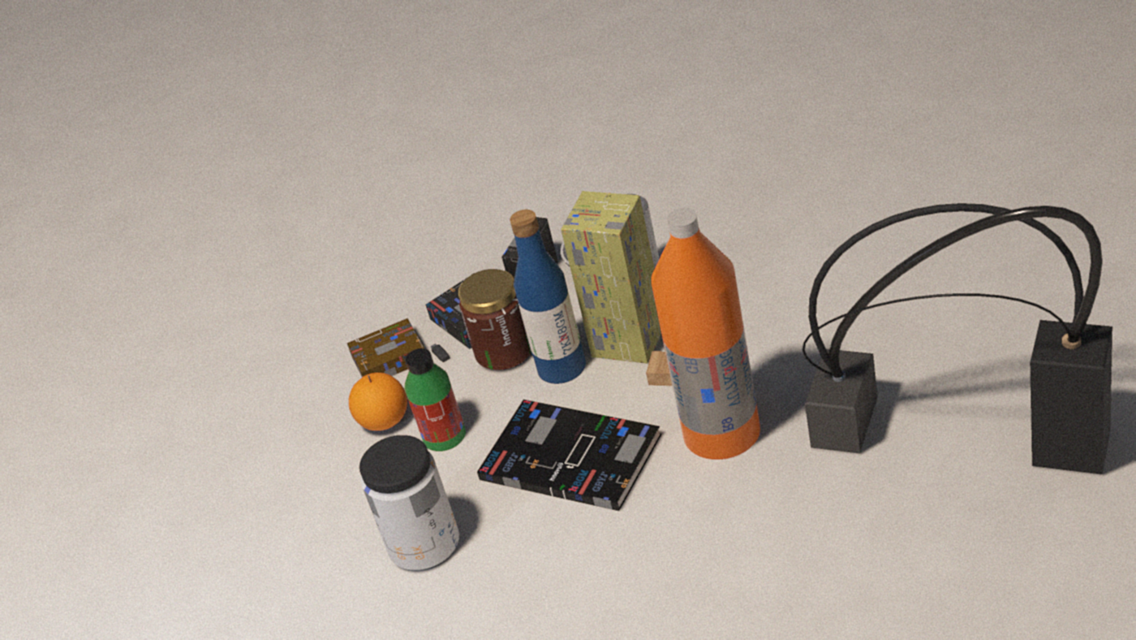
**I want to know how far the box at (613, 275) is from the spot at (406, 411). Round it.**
0.3 meters

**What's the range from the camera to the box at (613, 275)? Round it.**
2.0 meters

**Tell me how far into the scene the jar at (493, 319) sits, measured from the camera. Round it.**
2.0 meters

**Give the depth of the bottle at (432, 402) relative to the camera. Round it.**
2.0 meters

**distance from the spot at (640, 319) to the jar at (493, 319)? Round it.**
0.2 meters

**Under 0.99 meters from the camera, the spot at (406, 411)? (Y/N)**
N

